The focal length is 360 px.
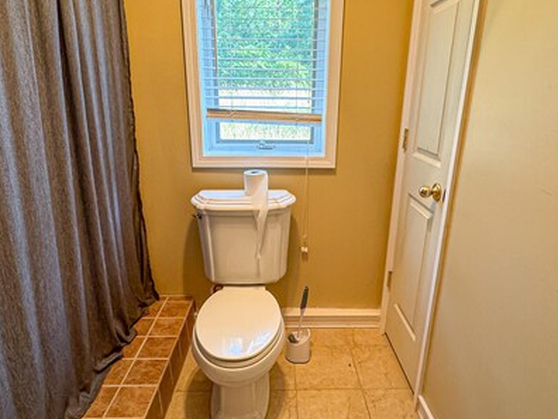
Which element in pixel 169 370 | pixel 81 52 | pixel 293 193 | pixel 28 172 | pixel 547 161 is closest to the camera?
pixel 547 161

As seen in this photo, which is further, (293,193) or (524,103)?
(293,193)

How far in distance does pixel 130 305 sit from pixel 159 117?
2.96 feet

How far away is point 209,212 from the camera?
161 centimetres

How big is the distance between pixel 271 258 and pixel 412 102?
97cm

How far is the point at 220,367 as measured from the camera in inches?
48.0

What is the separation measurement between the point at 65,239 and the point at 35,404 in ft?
1.58

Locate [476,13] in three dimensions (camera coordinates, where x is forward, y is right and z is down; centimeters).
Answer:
(107, 60, -59)

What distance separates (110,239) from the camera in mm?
1457

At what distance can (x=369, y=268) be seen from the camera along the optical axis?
1.94m

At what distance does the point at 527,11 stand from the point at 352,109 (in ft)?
2.86

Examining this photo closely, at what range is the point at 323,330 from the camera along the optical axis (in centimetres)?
201

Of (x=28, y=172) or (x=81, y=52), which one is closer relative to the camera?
(x=28, y=172)

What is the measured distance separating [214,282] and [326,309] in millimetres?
678

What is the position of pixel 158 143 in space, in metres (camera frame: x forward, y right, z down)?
(1.76, -0.59, -0.33)

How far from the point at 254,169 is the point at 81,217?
2.56 ft

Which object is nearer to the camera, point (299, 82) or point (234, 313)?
point (234, 313)

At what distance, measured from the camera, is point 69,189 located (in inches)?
45.8

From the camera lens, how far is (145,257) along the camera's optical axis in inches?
72.8

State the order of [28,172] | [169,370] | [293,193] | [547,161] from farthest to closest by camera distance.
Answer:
[293,193]
[169,370]
[28,172]
[547,161]

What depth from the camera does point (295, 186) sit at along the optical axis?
1.81m

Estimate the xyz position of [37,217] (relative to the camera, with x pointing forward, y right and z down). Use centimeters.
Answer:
(102, -68, 2)

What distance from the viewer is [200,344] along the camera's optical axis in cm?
127
